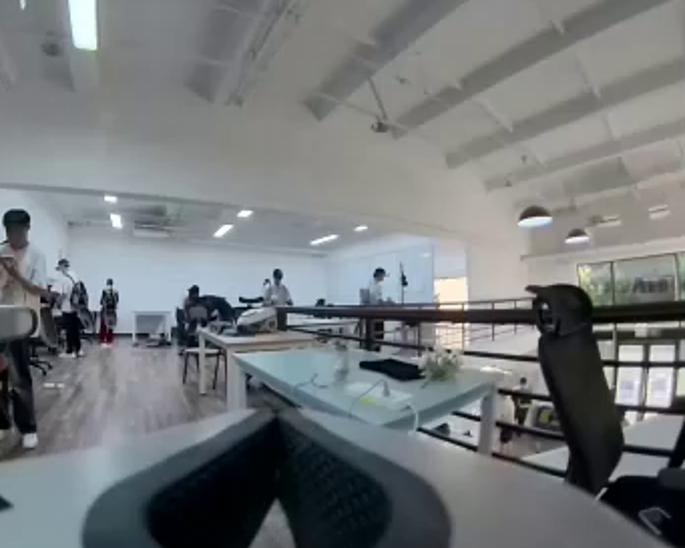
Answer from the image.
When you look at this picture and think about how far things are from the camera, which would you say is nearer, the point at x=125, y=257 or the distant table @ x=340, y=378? The distant table @ x=340, y=378.
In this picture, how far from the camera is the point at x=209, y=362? ~3.91 m.
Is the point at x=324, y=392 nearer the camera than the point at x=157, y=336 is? Yes.
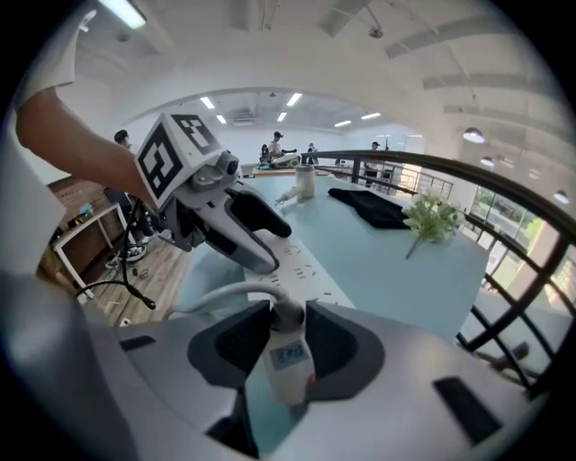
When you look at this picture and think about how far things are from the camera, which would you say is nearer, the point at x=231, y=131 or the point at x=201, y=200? The point at x=201, y=200.
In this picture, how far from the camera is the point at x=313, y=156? ~1.90 m.
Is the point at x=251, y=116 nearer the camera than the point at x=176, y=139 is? No.
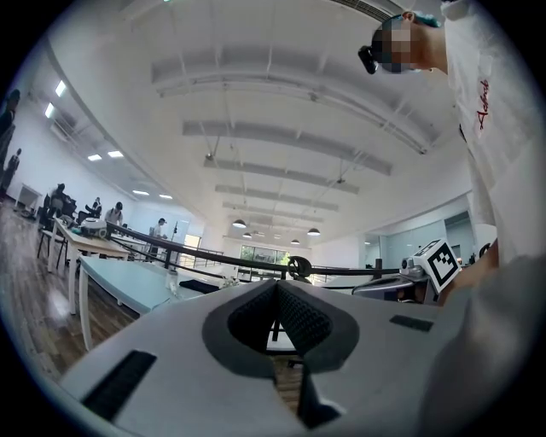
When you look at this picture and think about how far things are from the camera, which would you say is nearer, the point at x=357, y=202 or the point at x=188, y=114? The point at x=188, y=114.
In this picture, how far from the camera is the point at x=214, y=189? ~5.30 m.
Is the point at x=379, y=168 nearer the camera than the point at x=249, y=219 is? Yes.
